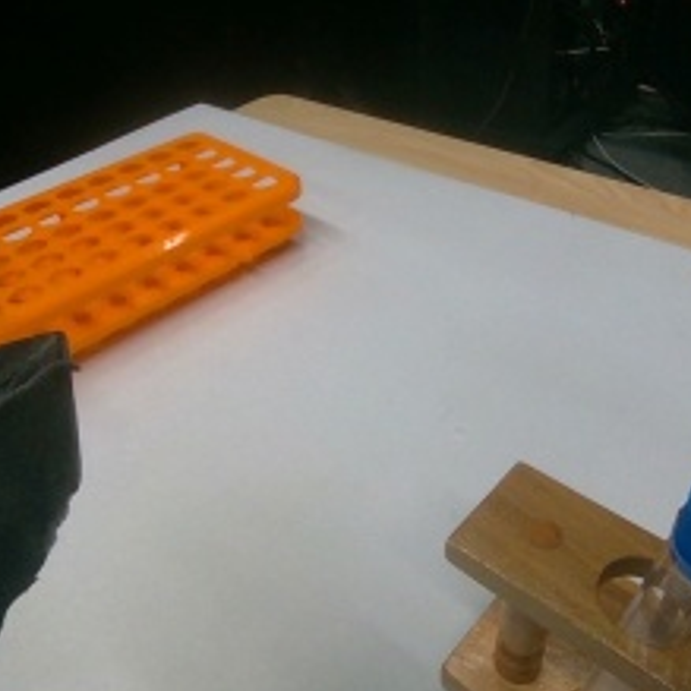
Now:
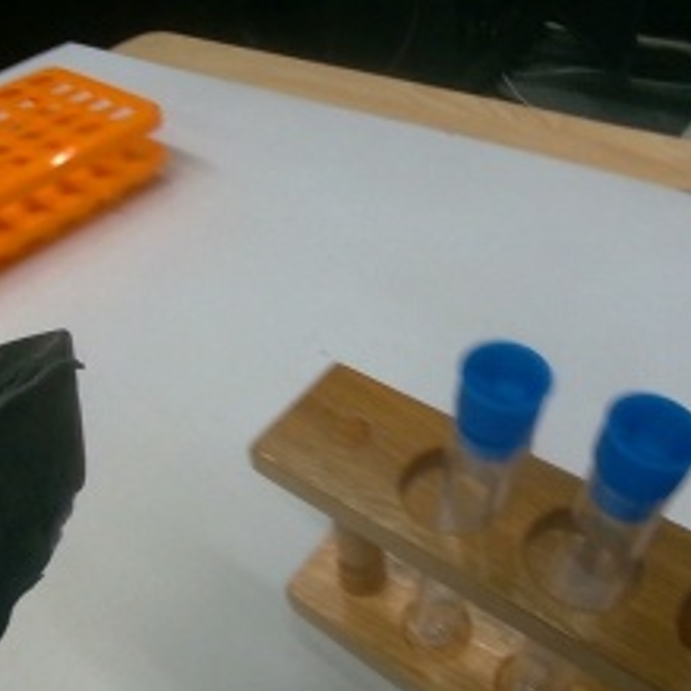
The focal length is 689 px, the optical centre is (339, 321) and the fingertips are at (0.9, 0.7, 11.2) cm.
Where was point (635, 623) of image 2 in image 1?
out of view
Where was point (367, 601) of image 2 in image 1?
[522, 688]
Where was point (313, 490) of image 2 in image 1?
[513, 589]
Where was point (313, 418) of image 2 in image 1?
[505, 515]
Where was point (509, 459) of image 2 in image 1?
out of view
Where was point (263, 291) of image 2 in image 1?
[397, 363]
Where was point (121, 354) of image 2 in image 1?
[266, 416]
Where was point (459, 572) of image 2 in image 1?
[657, 682]
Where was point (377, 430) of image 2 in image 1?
[567, 533]
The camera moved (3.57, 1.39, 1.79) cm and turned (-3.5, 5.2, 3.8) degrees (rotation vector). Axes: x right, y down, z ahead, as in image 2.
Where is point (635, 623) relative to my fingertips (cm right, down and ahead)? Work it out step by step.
Match in image 1: out of view, so can't triangulate
Depth by eye ~ 12.5 cm
Right of the camera = (x - centre x) * depth / focal length = (635 - 339) * 12.5 / 689 = 5.4 cm
Down from the camera = (y - centre y) * depth / focal length = (623 - 321) * 12.5 / 689 = 5.5 cm
From the fingertips = (right, down, depth) - fingertips = (5.4, 5.5, 12.5) - (0.9, 0.7, 11.2) = (4.5, 4.8, 1.3) cm
Would closing now pinch that exact spot? no
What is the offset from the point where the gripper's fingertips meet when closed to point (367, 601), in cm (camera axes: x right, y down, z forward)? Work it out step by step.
Match in image 1: (522, 688)
Lens distortion: small
Corrected for the turn = (522, 688) rotated by (3.5, -5.2, -3.8) degrees = (473, 619)
Parallax in x = 473 - 367 = 106 px
Pixels from centre = 473 - 339 = 134 px
Depth = (focal length * move right - pixels from centre * move ahead) / parallax = (689 * 3.57 - 134 * 1.79) / 106 = (2459.73 - 239.86) / 106 = 2219.87 / 106 = 20.9 cm
Right of the camera = (x - centre x) * depth / focal length = (367 - 339) * 20.9 / 689 = 0.8 cm
Down from the camera = (y - centre y) * depth / focal length = (601 - 321) * 20.9 / 689 = 8.5 cm
From the fingertips = (right, down, depth) - fingertips = (0.8, 8.5, 20.9) - (0.9, 0.7, 11.2) = (-0.1, 7.8, 9.7) cm
Would closing now pinch that exact spot? no
